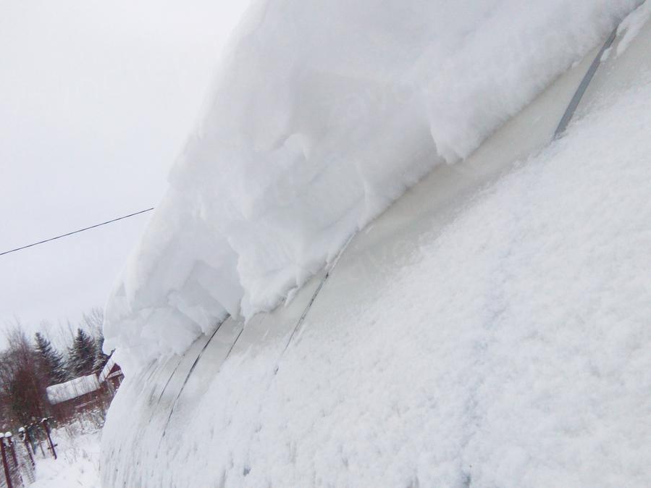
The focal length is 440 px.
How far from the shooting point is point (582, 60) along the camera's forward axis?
870 millimetres

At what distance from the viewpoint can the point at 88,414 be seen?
2015 cm

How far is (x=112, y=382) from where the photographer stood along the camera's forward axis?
82.9 ft

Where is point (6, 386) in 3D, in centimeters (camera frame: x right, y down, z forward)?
(-1531, 687, 2111)

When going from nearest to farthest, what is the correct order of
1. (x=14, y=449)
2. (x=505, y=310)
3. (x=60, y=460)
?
1. (x=505, y=310)
2. (x=14, y=449)
3. (x=60, y=460)

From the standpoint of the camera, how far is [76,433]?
19.2m

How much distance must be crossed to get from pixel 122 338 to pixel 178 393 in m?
2.02

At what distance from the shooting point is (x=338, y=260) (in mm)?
1244

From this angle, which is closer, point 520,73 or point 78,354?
point 520,73

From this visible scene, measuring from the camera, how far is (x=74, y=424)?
68.9 feet

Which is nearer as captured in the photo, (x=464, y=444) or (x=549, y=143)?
(x=464, y=444)

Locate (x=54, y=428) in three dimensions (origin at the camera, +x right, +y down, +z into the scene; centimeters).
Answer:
(-1313, 897, 2130)

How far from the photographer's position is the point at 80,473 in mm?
10847

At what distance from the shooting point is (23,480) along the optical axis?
1177cm

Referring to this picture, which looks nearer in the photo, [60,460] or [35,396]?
[60,460]

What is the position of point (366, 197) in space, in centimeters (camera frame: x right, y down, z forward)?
(11, -13, 120)

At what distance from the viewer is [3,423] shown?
796 inches

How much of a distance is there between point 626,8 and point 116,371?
26755mm

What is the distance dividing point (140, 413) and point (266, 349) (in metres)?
1.76

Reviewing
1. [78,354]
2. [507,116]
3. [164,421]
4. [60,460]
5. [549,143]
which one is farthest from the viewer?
[78,354]

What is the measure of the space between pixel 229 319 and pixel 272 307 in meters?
0.71

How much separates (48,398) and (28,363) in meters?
2.19

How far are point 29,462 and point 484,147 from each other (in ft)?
55.1
